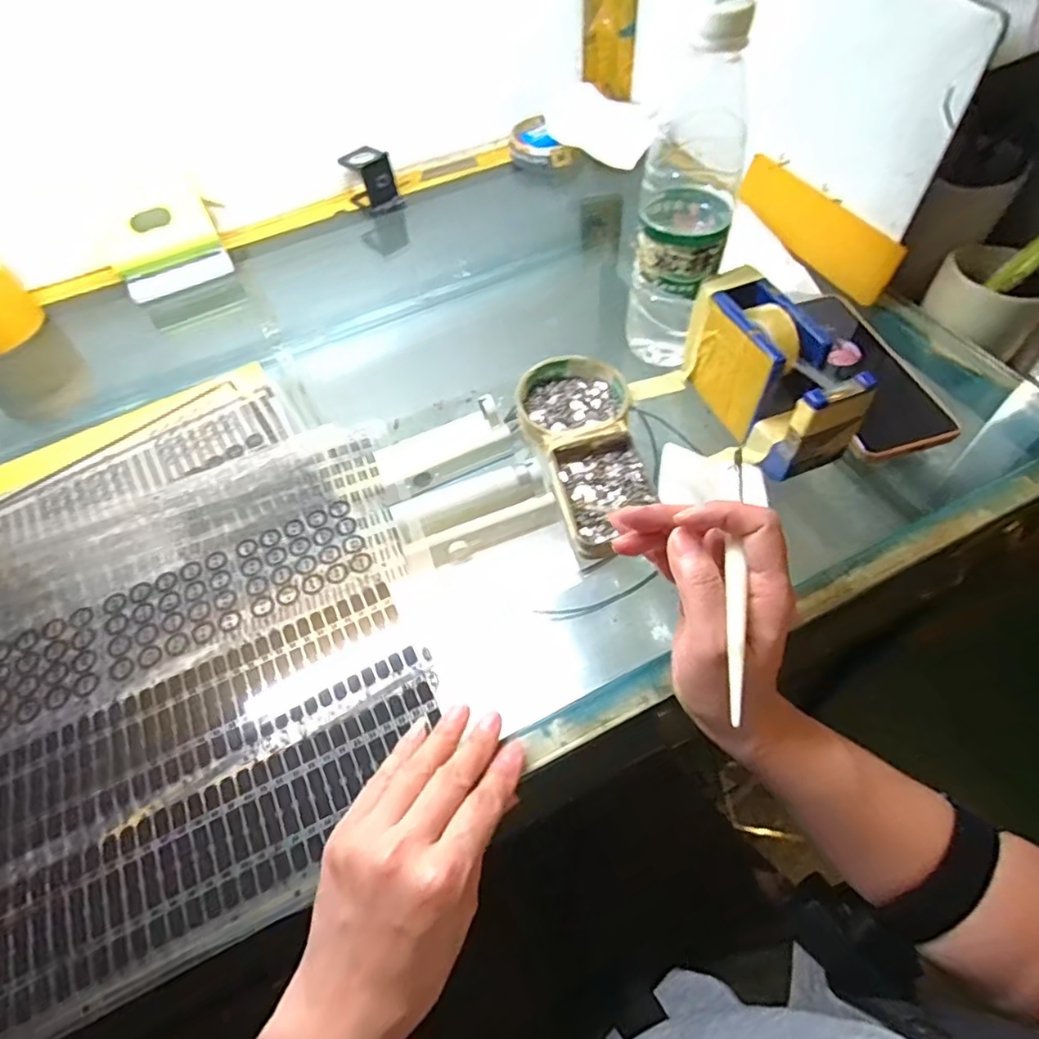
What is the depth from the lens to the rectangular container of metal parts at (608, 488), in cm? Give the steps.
Edge pixels: (568, 441), (609, 555)
Actual size parallel to the image plane ≈ 8.2 cm
Size in the image = √((609 - 568)² + (555 - 441)²) = 121 px
Focal length ≈ 600 px
Depth = focal length · actual size / size in the image = 600 · 8.2 / 121 = 40.7 cm
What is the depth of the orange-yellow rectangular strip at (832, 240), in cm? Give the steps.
Edge pixels: (741, 182), (890, 281)
Actual size parallel to the image plane ≈ 16.1 cm
Size in the image = √((890 - 741)² + (281 - 182)²) = 179 px
Depth = focal length · actual size / size in the image = 600 · 16.1 / 179 = 54.0 cm
